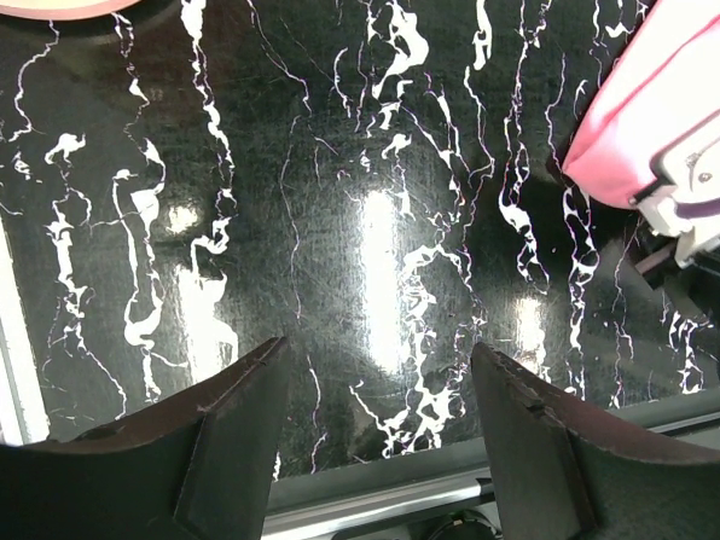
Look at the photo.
Q: Give the straight-line distance between the soft salmon-pink cloth t-shirt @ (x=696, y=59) and the tool tip. I need it in centimetres.
A: 35.9 centimetres.
